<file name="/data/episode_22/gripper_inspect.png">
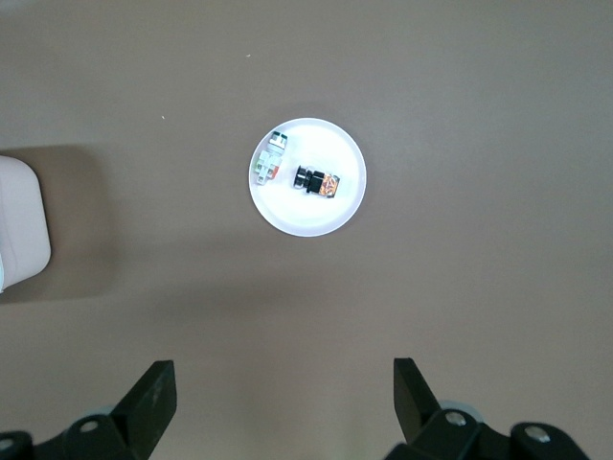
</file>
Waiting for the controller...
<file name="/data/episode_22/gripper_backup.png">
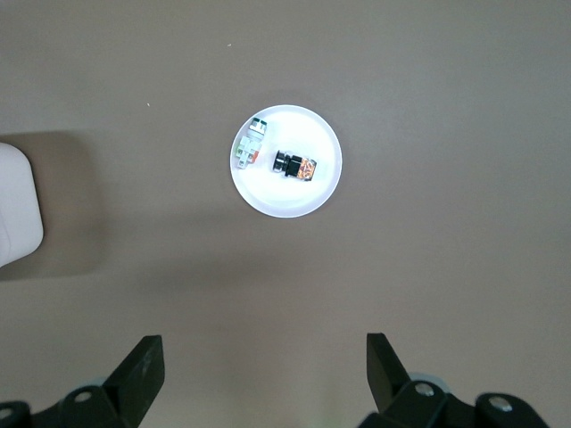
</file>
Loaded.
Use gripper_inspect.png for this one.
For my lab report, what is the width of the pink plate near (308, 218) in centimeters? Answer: 18.4 centimetres.
